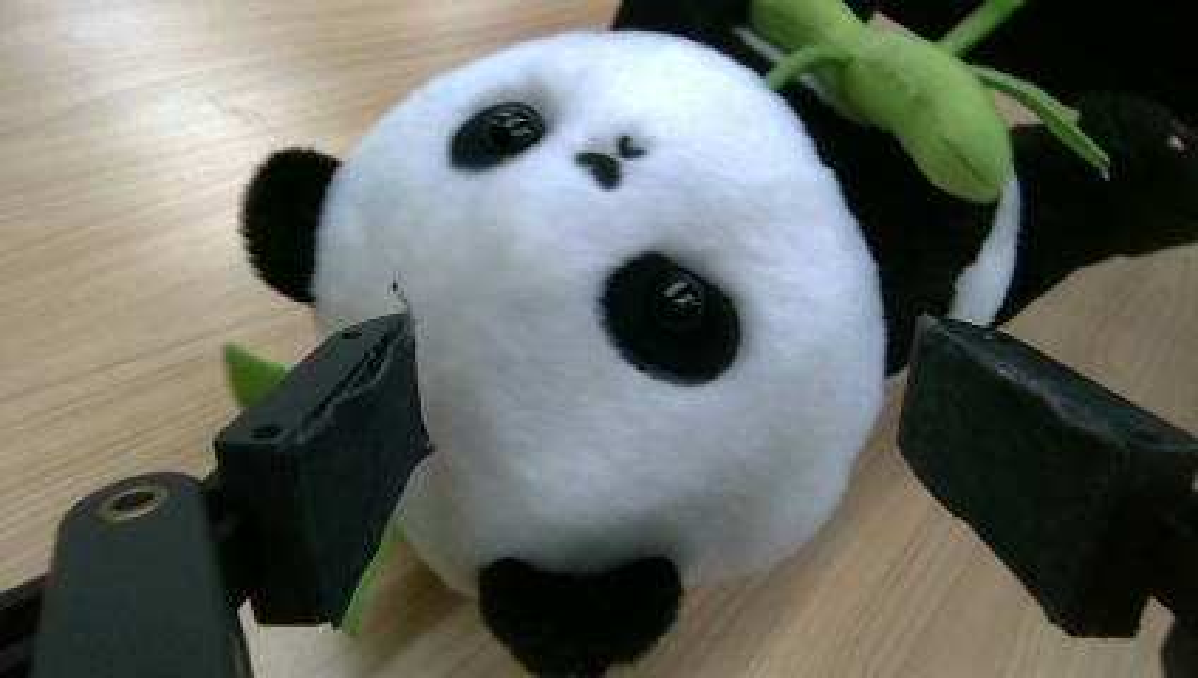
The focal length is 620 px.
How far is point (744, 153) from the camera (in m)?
0.112
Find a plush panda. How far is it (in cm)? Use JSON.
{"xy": [591, 204], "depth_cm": 10.7}
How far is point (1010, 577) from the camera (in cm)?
19.2
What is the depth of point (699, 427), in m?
0.111
